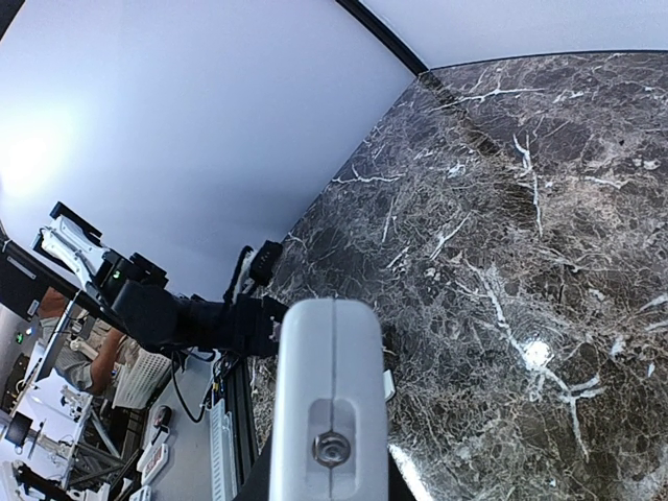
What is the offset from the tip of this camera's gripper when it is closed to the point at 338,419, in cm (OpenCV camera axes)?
(0.2, -2.6, -4.2)

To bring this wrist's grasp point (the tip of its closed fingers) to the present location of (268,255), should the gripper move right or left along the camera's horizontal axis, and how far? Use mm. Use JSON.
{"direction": "left", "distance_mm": 68}

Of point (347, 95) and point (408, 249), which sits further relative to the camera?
point (347, 95)

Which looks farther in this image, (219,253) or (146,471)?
(219,253)

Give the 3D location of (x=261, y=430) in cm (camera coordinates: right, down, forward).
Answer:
(-8.9, 25.3, 45.8)

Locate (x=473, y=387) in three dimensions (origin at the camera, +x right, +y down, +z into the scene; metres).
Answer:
(0.122, 0.111, 0.260)

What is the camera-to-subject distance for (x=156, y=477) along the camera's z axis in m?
0.080

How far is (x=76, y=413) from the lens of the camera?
318.4 centimetres

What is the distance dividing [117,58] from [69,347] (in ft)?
3.592

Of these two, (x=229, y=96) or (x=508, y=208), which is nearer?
(x=508, y=208)

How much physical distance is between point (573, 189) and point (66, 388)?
464.3 centimetres

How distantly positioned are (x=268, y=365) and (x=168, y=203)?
1.575 ft

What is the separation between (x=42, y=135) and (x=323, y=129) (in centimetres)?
70.6

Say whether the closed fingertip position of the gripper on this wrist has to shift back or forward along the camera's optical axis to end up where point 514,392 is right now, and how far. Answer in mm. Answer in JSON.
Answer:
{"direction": "forward", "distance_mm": 135}

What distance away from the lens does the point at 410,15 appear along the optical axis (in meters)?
0.631

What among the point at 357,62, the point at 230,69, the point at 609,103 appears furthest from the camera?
the point at 357,62

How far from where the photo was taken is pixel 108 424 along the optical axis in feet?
9.972

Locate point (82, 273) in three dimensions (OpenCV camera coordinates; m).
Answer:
(-0.312, 0.029, 0.390)

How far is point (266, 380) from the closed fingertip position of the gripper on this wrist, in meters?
0.466

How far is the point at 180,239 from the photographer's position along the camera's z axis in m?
0.832

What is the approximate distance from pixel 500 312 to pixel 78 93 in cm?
92.3

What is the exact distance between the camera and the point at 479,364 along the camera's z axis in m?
0.268

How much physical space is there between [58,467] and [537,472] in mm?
3741

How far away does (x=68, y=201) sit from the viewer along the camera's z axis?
2.384 ft

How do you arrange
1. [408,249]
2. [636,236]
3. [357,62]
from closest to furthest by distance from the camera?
1. [636,236]
2. [408,249]
3. [357,62]

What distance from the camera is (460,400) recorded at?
0.262 metres

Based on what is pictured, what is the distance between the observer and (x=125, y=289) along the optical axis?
0.314 metres
